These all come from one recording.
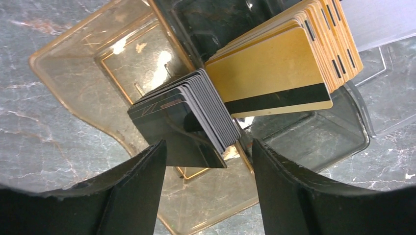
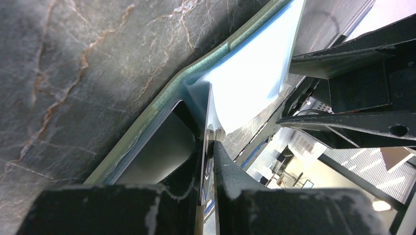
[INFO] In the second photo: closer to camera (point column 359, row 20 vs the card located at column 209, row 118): The card located at column 209, row 118.
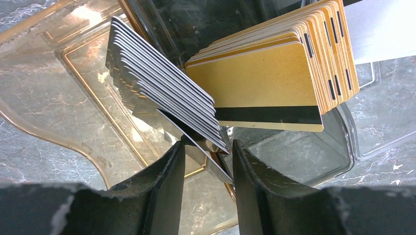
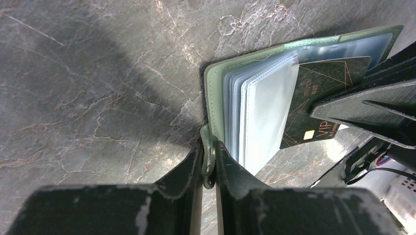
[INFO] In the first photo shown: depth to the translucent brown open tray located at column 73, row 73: 18.3 cm.
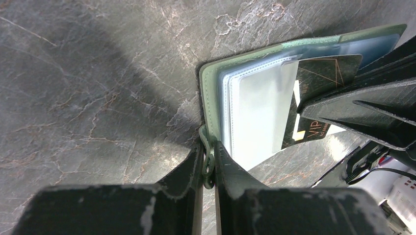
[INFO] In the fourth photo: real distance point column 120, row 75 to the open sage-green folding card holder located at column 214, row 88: 5.2 cm.
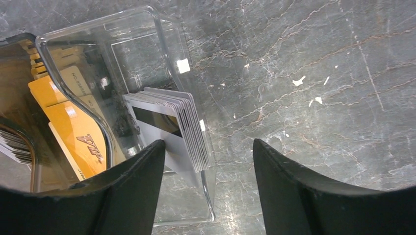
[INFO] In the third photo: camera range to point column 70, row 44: 15.0 cm.
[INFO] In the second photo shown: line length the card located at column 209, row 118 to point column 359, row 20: 54.7 cm.
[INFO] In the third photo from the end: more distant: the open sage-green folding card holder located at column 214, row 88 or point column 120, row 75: The open sage-green folding card holder located at column 214, row 88.
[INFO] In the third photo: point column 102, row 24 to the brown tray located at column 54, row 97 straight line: 7.0 cm.
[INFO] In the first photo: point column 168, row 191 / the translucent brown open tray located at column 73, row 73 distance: 14.6 cm.
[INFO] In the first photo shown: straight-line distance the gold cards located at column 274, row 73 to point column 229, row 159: 10.9 cm.
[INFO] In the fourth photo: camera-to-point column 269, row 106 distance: 14.3 cm.
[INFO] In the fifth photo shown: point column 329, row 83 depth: 15.0 cm.
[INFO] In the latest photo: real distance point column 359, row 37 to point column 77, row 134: 25.7 cm.
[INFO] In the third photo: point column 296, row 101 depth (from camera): 11.5 cm.
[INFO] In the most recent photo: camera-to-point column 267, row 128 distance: 20.1 cm.
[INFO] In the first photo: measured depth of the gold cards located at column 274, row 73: 13.9 cm.
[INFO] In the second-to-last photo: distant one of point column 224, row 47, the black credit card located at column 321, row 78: The black credit card located at column 321, row 78.
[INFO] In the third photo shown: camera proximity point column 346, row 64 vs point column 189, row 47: Point column 346, row 64.
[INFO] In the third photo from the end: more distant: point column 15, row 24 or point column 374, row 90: Point column 374, row 90.
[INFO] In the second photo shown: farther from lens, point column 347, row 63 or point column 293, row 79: Point column 293, row 79.
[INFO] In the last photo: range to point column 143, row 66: 19.3 cm.
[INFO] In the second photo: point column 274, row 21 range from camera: 11.8 cm.
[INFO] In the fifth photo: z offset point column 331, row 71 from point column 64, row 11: 6.5 cm.
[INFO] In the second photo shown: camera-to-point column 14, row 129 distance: 5.6 cm.
